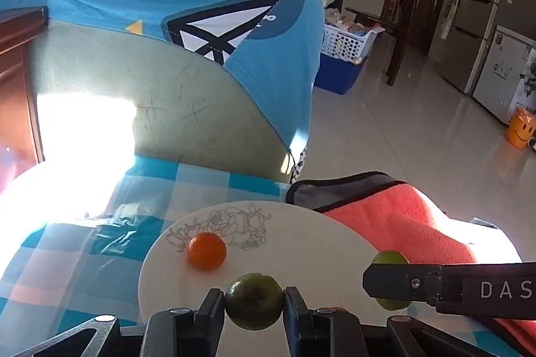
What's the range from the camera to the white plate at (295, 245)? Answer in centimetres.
Roughly 30.5 centimetres.

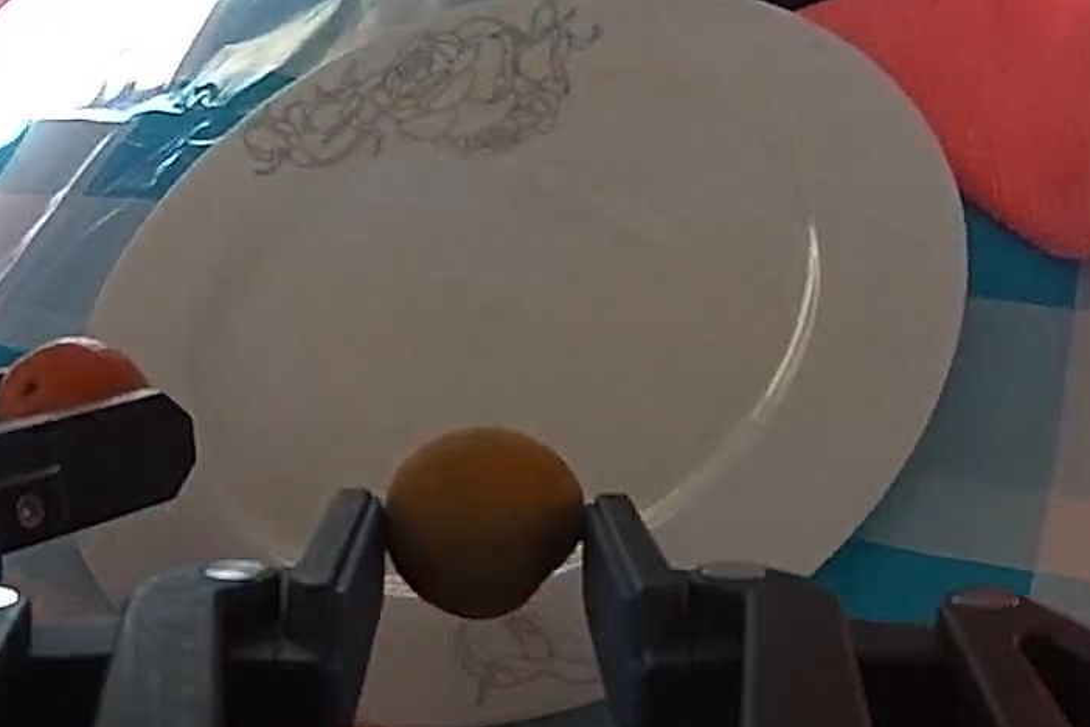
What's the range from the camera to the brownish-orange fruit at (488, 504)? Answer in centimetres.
Roughly 13.8 centimetres.

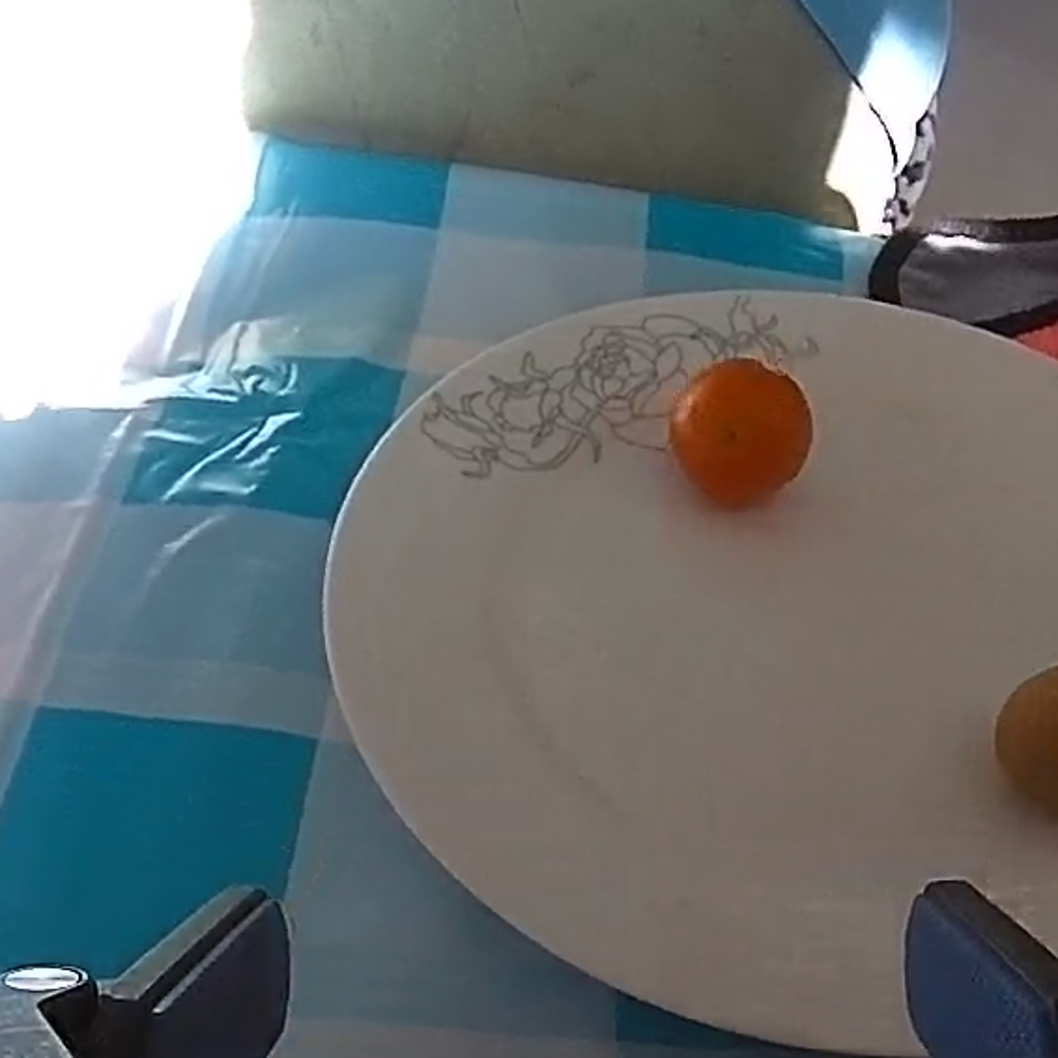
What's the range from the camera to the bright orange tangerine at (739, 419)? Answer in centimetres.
Roughly 29.3 centimetres.

